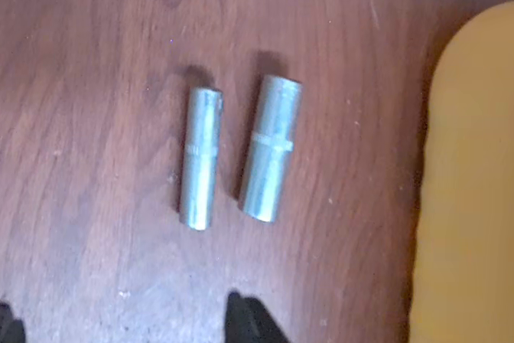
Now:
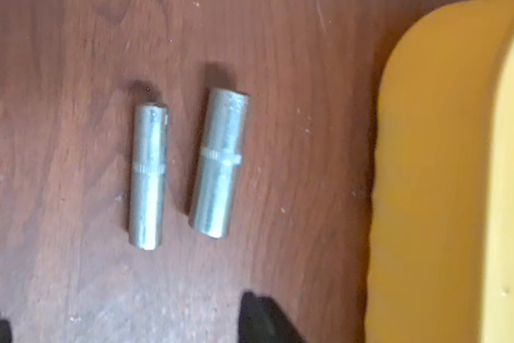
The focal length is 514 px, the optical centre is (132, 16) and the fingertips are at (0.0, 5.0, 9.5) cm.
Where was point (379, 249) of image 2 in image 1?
[426, 245]
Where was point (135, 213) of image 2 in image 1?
[186, 194]
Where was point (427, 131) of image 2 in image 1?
[483, 126]
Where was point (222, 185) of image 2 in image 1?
[272, 170]
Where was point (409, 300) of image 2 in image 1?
[460, 294]
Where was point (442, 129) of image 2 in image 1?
[500, 124]
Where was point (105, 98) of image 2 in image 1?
[161, 80]
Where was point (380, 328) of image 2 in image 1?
[426, 324]
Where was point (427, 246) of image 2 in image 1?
[482, 241]
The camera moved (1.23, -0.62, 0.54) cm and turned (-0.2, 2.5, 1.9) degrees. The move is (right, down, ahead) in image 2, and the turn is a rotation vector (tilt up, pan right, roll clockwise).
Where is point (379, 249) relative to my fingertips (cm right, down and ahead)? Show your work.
Same point in image 1: (426, 245)
Lens distortion: small
Without the rotation = (426, 245) rotated by (0.2, -2.5, -1.9) degrees = (404, 228)
Shift in x = 404 - 379 = 25 px
Pixels from centre = 404 - 132 = 272 px
Depth = (focal length * move right - pixels from centre * move ahead) / shift = (514 * 1.23 - 272 * 0.54) / 25 = (632.22 - 146.88) / 25 = 485.34 / 25 = 19.4 cm
Right of the camera ≈ 9.3 cm
Down from the camera ≈ 8.2 cm
Offset = (right, down, depth) - fingertips = (9.3, 8.2, 19.4) - (0.0, 5.0, 9.5) = (9.3, 3.2, 9.9) cm
Between the fingers? no
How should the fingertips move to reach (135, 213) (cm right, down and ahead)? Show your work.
Same point in image 1: (186, 194)
Lens distortion: small
Without the rotation = (186, 194) rotated by (0.2, -2.5, -1.9) degrees = (169, 190)
Shift in x = 169 - 135 = 34 px
Pixels from centre = 169 - 132 = 37 px
Depth = (focal length * move right - pixels from centre * move ahead) / shift = (514 * 1.23 - 37 * 0.54) / 34 = (632.22 - 19.98) / 34 = 612.24 / 34 = 18.0 cm
Right of the camera ≈ 0.1 cm
Down from the camera ≈ 6.5 cm
Offset = (right, down, depth) - fingertips = (0.1, 6.5, 18.0) - (0.0, 5.0, 9.5) = (0.1, 1.5, 8.5) cm
Between the fingers? no
